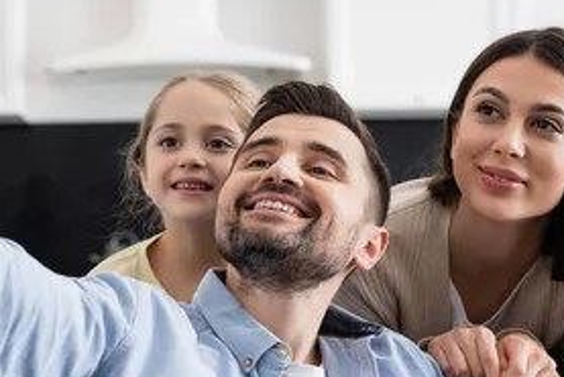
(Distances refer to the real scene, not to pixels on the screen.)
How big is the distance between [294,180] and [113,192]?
355 centimetres

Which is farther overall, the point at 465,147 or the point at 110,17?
the point at 110,17

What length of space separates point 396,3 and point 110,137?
111 cm

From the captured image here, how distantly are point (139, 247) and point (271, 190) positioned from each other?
91 cm

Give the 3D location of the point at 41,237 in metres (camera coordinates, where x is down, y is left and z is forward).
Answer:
(0.18, 0.86, 5.17)

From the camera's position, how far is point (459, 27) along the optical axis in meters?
5.00

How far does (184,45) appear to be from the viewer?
4867mm

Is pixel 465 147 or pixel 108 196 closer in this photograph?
pixel 465 147

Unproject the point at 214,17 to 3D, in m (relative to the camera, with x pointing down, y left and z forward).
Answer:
(-0.60, 0.24, 5.06)

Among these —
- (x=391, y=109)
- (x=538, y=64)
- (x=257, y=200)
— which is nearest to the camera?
(x=257, y=200)

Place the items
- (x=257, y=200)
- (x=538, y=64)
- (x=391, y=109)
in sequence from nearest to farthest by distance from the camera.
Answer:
1. (x=257, y=200)
2. (x=538, y=64)
3. (x=391, y=109)

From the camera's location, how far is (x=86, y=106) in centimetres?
511

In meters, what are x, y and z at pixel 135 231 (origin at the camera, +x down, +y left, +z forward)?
(0.15, 0.53, 5.19)

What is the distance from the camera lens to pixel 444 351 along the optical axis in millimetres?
1840

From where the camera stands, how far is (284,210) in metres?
1.67

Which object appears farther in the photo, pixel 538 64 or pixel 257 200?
pixel 538 64

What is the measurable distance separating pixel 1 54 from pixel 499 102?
3.08 m

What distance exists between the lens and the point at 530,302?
215cm

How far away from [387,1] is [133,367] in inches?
142

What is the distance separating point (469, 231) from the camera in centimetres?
221

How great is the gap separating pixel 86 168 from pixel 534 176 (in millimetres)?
3300

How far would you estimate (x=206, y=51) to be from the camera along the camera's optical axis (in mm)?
4862

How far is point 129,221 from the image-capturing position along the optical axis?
5036 mm
